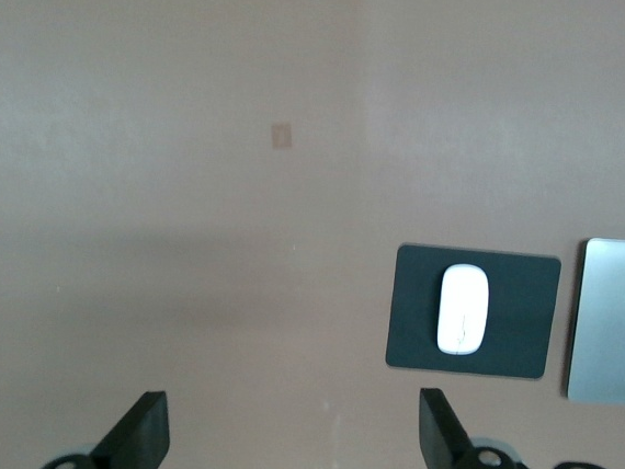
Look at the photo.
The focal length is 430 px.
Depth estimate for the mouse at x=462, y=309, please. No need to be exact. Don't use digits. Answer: Five hundred twenty-six millimetres.
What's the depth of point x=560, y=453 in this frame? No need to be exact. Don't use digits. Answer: Five hundred fifty-nine millimetres.
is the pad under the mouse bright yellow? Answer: no, it's dark, almost black
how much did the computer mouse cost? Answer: can't tell from the photo
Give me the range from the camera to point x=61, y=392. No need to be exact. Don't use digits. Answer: Five hundred sixty-nine millimetres.
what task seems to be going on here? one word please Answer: unclear
